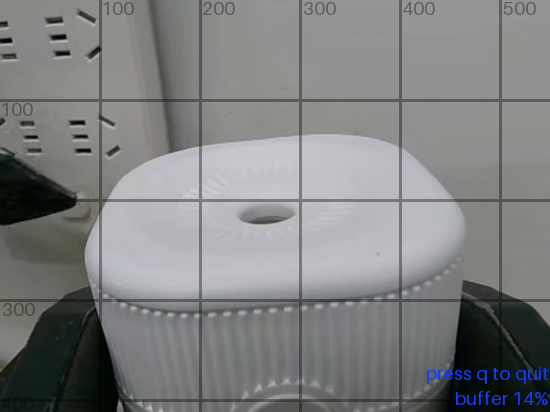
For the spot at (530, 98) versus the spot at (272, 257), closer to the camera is the spot at (272, 257).
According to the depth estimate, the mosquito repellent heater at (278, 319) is six centimetres from the camera.
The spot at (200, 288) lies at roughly six centimetres from the camera.
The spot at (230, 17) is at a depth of twenty-three centimetres.
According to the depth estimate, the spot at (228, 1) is twenty-three centimetres from the camera.
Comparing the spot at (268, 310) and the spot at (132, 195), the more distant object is the spot at (132, 195).
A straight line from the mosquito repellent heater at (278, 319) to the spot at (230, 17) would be nineteen centimetres long.
